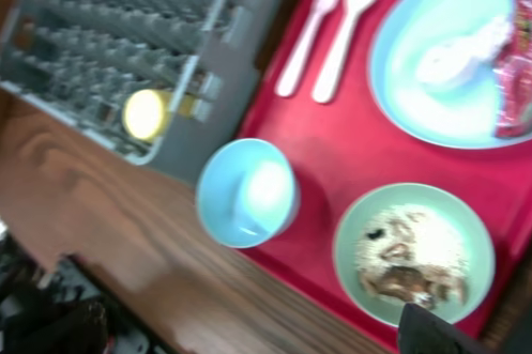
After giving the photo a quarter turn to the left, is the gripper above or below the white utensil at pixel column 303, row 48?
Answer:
Below.
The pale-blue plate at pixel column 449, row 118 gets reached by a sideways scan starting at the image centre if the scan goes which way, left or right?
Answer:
Right.
